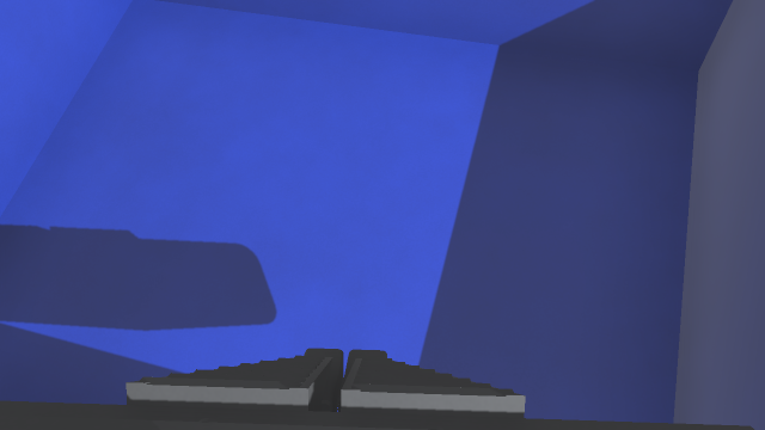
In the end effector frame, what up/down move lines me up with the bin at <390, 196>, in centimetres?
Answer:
2.4 cm up
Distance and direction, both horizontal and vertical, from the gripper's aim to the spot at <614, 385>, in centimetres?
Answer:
9.0 cm to the right / 3.7 cm down
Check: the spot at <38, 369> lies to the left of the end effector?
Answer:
yes
